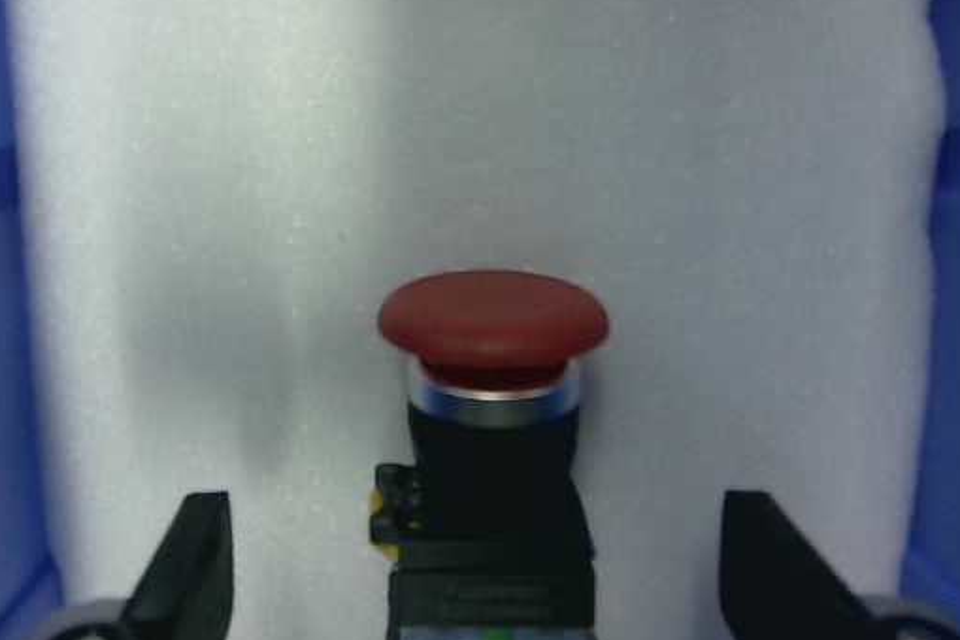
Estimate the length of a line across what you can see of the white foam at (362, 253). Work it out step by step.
Physical size ≈ 17.0 cm
Edge pixels: (31, 259), (925, 244)
Size in pixels = √((925 - 31)² + (259 - 244)²) = 894 px
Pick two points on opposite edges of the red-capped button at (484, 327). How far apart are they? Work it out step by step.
Physical size ≈ 3.7 cm
Edge pixels: (380, 327), (608, 327)
Size in pixels = 608 - 380 = 228 px
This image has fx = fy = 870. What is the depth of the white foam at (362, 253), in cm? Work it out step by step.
Distance from the camera = focal length × physical size / size in pixels = 870 × 17.0 / 894 = 16.5 cm
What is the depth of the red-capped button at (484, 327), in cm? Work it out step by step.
Distance from the camera = focal length × physical size / size in pixels = 870 × 3.7 / 228 = 14.1 cm
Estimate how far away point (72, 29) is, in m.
0.16
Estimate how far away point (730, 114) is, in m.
0.16
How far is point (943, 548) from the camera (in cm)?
16.2
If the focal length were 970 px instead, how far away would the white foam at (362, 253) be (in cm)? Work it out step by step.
Distance from the camera = focal length × physical size / size in pixels = 970 × 17.0 / 894 = 18.4 cm
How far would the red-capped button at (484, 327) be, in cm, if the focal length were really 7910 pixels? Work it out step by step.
Distance from the camera = focal length × physical size / size in pixels = 7910 × 3.7 / 228 = 128.4 cm
